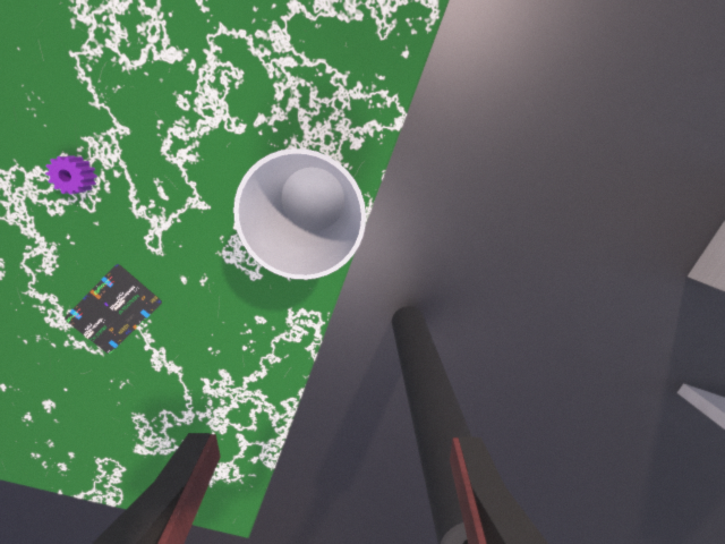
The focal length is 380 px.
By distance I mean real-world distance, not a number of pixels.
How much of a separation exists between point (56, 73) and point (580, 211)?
3.394 ft

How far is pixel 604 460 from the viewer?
48.17 inches

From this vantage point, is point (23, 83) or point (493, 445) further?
point (493, 445)

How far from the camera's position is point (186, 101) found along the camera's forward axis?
0.31 metres

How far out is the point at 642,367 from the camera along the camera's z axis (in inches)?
43.87

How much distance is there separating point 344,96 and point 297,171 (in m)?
0.07

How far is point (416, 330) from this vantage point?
2.957 ft

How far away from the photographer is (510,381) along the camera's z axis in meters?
1.12

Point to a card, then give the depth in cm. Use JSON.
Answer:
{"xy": [112, 308], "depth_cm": 37.0}

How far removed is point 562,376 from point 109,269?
116.7cm

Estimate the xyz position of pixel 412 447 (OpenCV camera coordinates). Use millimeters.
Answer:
(158, 549, 1190)

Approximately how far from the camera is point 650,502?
1.29 metres

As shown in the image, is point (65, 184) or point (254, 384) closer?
point (65, 184)

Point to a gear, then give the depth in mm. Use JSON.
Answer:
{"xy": [70, 175], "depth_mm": 327}

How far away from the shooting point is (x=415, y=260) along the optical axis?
0.99m

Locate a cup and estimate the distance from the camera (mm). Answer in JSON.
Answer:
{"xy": [299, 213], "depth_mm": 341}

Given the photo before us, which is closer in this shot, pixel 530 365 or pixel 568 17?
pixel 568 17

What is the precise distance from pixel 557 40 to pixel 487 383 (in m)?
0.89

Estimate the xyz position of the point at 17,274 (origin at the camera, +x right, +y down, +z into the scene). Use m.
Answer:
(-0.325, 0.003, 0.358)

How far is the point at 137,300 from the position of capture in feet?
1.21
